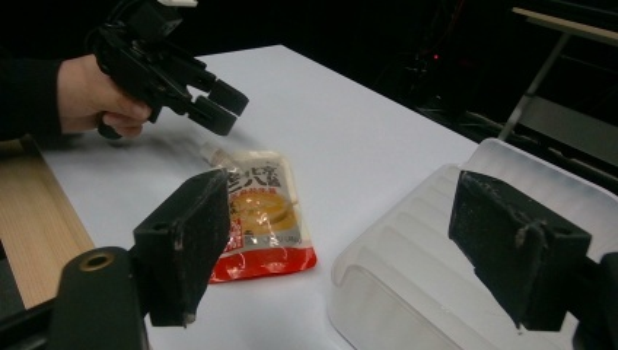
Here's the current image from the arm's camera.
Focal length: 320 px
[request] How far does the camera sit from the point at (x=541, y=180)? Tell me briefly.
[reply] The camera is 11.7 inches from the point at (x=541, y=180).
[request] When you look at this photo, can you tell me which of the two, the point at (x=56, y=171) or the point at (x=430, y=280), is positioned farther away from the camera that took it? Tell me briefly.
[reply] The point at (x=56, y=171) is deeper.
[request] Work out how far the point at (x=523, y=137) is from the camera's viewpoint. Tell me briefly.
[reply] The depth is 73.7 inches.
[request] Find which of the point at (x=347, y=111) and the point at (x=72, y=185) lies farther from the camera. Tell me briefly.
[reply] I'd go with the point at (x=347, y=111).
[request] Could you work out the distance between the point at (x=541, y=180) and the point at (x=347, y=111)? Tell me briefly.
[reply] That's roughly 11.4 inches.
[request] Could you work out the distance between the point at (x=430, y=280) and the point at (x=56, y=171)? Tell me briefly.
[reply] Just about 14.3 inches.
[request] What depth does the camera see the point at (x=567, y=28) at? Tell me briefly.
[reply] That's 39.4 inches.
[request] how far apart the point at (x=567, y=28) and the point at (x=523, y=137)
Tell me briefly.
[reply] Just about 39.9 inches.
